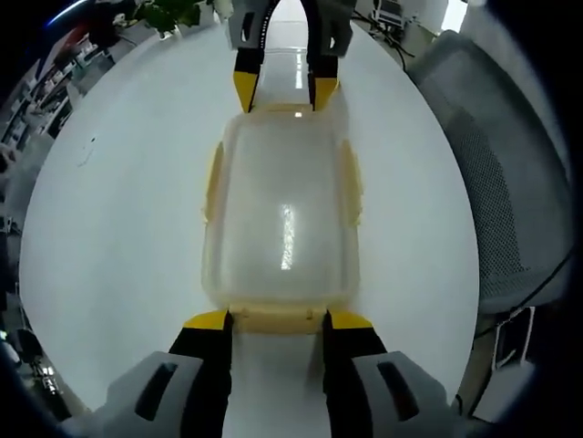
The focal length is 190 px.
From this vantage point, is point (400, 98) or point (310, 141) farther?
point (400, 98)

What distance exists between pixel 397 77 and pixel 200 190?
0.350 meters

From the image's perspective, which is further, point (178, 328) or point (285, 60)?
point (285, 60)

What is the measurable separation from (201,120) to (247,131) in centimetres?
7.7

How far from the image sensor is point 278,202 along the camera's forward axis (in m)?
0.140

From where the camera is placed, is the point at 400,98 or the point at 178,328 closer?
the point at 178,328

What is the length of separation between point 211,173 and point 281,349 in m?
0.145

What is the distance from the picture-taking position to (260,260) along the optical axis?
12.8 centimetres

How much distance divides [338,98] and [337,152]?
0.098 m

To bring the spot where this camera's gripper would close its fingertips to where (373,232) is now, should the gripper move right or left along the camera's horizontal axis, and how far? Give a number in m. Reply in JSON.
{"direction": "right", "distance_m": 0.071}

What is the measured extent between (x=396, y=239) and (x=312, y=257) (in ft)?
0.241

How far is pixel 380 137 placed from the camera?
17.1cm

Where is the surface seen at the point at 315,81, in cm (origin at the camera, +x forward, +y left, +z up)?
(13.3, -2.5, 12.1)

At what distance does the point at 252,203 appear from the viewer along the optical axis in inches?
5.52

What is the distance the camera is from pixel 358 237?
0.458 feet

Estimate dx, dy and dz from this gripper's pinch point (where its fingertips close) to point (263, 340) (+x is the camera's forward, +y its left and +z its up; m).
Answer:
(-0.006, 0.014, -0.034)

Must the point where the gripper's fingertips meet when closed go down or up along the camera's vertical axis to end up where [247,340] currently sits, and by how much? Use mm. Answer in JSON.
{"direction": "down", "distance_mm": 35}

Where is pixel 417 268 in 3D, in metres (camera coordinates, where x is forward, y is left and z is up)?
(0.130, -0.109, -0.039)

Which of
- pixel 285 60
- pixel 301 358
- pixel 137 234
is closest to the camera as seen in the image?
pixel 301 358

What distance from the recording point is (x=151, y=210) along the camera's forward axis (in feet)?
0.505

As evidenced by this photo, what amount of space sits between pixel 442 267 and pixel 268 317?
15.4 centimetres

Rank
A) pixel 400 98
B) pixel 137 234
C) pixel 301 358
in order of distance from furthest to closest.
pixel 400 98, pixel 137 234, pixel 301 358

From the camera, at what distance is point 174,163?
169mm

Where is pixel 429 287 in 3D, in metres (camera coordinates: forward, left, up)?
(0.124, -0.122, -0.056)

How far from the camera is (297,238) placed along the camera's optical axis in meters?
0.132

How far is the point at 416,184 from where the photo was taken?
154mm

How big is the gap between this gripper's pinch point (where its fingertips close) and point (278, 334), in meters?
0.028
